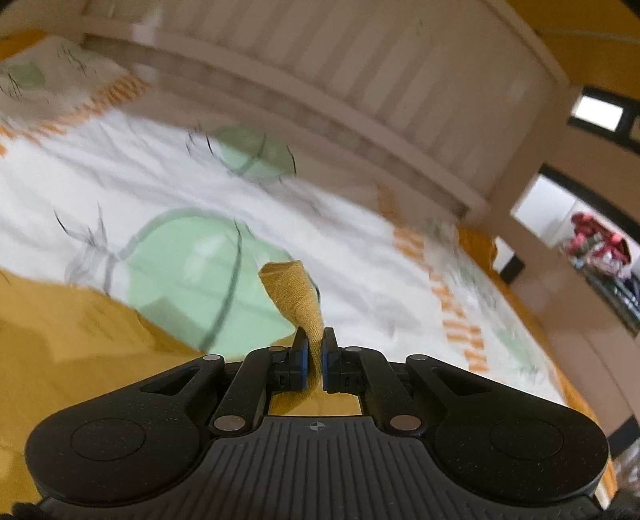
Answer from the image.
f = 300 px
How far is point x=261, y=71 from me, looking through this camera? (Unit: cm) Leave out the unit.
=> 76.1
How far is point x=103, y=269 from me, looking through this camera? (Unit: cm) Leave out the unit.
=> 23.9
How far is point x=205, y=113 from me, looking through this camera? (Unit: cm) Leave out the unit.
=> 66.8
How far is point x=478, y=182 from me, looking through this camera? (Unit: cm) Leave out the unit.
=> 105.6
